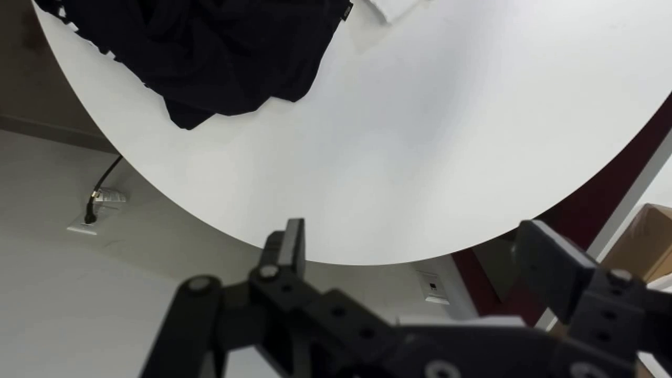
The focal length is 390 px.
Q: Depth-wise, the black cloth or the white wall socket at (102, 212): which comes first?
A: black cloth
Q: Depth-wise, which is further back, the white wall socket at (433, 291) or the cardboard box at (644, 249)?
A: white wall socket
